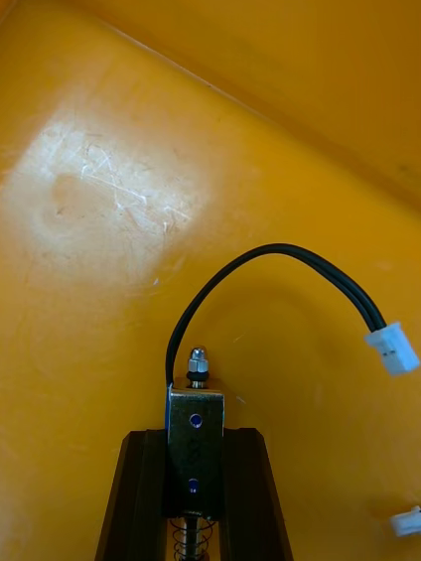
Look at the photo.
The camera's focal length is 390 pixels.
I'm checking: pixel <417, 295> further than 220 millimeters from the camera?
No.

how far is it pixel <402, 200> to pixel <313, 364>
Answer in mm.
Around 55 millimeters.

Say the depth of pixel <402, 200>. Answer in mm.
Around 115 millimeters.

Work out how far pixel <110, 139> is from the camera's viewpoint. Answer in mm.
Around 112 millimeters.

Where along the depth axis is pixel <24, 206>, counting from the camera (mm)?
Around 110 millimeters.

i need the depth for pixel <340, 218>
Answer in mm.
Around 115 millimeters.

